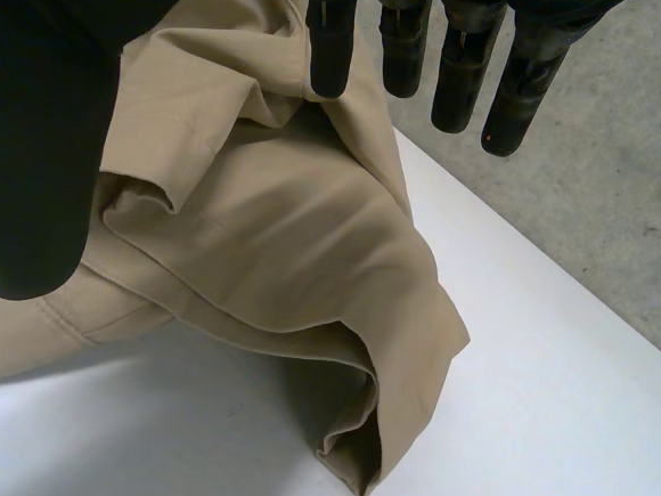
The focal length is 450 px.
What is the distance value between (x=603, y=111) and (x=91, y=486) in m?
0.658

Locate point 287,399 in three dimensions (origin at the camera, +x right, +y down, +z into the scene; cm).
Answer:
(-3.0, 10.6, 31.1)

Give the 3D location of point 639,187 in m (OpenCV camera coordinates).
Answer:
(0.392, -0.076, 0.579)

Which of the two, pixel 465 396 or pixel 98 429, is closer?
pixel 98 429

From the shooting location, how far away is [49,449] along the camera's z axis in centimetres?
23.2

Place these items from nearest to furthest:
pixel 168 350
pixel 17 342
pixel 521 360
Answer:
pixel 17 342
pixel 168 350
pixel 521 360

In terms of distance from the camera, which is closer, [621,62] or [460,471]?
[460,471]

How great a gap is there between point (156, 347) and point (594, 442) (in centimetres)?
39.0

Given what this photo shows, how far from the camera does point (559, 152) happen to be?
0.615m

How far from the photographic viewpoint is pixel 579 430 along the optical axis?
41.1cm

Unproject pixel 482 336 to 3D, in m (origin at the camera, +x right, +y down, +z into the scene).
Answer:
(0.149, 0.087, 0.444)

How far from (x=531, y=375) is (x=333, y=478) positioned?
0.240 meters

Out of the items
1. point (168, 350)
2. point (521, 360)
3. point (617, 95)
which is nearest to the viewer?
point (168, 350)

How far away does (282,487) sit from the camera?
270 millimetres

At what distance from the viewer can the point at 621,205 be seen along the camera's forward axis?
1.948 feet

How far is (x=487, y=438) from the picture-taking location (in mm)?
359

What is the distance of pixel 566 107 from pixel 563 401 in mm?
381

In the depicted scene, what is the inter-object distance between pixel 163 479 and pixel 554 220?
589mm

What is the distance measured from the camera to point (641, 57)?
21.55 inches

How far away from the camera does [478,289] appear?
499 millimetres

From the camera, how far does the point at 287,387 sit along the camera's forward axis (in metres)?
0.318

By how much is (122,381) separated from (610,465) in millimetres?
411

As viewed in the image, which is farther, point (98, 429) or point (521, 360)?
point (521, 360)
